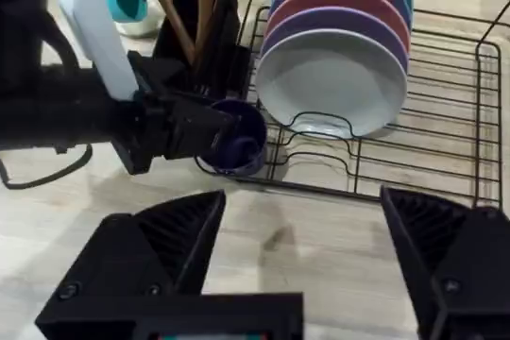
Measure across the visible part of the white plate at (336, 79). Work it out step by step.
Real size ≈ 17.0 cm
Edge pixels: (258, 70), (405, 93)
Size in pixels = √((405 − 258)² + (93 − 70)²) = 149 px
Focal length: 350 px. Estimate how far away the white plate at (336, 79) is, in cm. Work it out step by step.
Distance = focal length × real size / size in pixels = 350 × 17.0 / 149 = 39.9 cm
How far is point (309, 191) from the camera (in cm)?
45.3
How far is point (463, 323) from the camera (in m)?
0.103
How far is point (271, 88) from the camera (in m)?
0.423
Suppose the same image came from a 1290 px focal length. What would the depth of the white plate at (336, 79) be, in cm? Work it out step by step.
Distance = focal length × real size / size in pixels = 1290 × 17.0 / 149 = 147.2 cm
